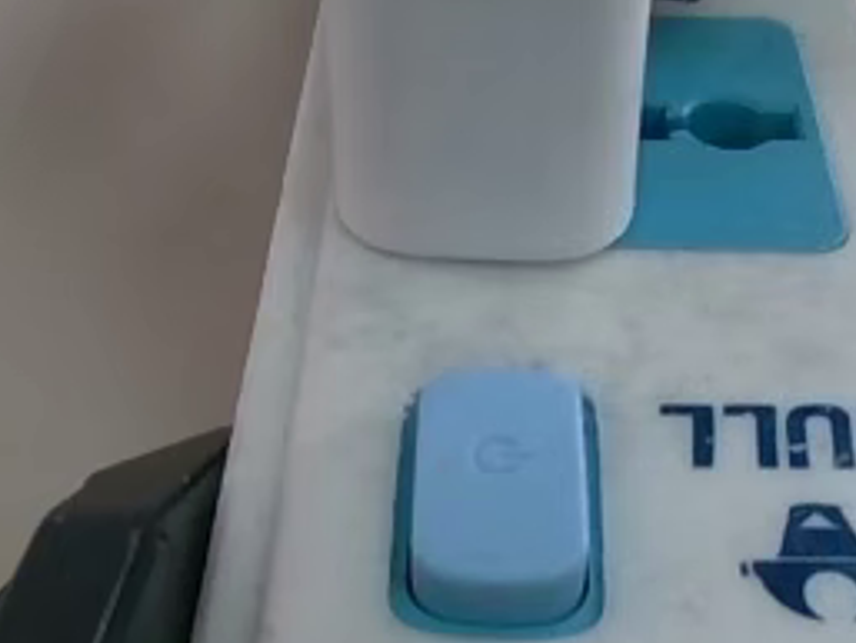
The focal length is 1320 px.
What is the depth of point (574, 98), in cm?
9.5
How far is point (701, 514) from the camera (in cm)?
8.6
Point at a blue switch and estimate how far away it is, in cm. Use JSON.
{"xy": [497, 508], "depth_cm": 8.2}
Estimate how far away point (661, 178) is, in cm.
11.0
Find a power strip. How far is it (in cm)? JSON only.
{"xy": [631, 531], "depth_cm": 8.5}
